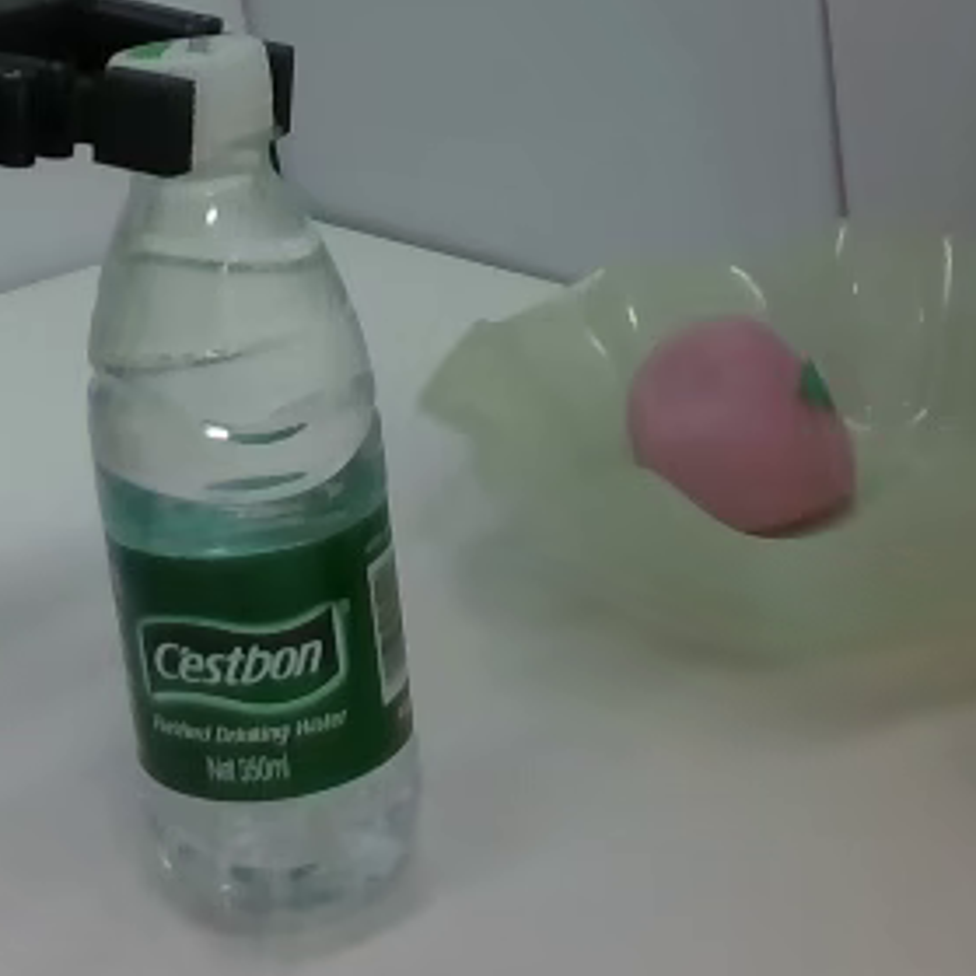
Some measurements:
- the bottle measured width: 2.3 in.
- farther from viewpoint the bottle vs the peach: The peach.
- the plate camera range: 20.8 in.
